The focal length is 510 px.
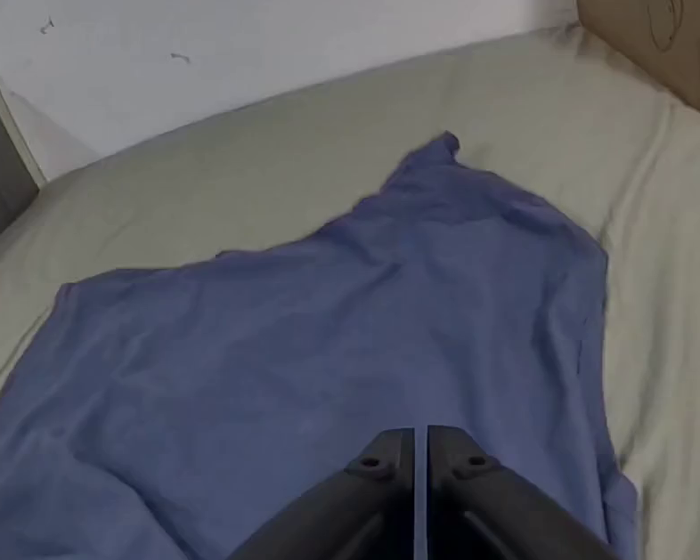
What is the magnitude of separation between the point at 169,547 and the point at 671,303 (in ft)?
1.315

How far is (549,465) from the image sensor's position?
274 millimetres

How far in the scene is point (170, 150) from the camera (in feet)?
3.491

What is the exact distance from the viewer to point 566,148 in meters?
0.541

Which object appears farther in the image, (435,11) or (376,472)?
(435,11)

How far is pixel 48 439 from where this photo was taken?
433mm

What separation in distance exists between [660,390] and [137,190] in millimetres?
925

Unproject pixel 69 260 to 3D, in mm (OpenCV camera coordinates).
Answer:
(-466, -22, 764)

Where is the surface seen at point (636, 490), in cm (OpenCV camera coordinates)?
(15.6, 12.3, 24.0)

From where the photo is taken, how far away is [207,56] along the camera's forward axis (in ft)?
3.618

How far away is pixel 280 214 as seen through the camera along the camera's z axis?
24.84 inches

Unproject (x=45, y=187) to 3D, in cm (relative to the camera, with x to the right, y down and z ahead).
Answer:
(-89.1, -24.3, 129.9)

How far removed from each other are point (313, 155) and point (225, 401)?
1.507 feet

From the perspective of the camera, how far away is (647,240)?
38.1 centimetres

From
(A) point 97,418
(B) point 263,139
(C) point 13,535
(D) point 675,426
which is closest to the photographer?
(D) point 675,426

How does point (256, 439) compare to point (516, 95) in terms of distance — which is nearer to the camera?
point (256, 439)

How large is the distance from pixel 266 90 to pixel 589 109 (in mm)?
789

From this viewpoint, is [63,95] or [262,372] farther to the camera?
[63,95]

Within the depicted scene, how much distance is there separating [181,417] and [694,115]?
2.160 ft

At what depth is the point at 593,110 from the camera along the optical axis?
59.4 cm

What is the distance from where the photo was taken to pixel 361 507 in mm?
83

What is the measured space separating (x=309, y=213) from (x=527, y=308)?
1.035 feet

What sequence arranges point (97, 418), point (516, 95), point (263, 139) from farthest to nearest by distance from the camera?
point (263, 139) → point (516, 95) → point (97, 418)
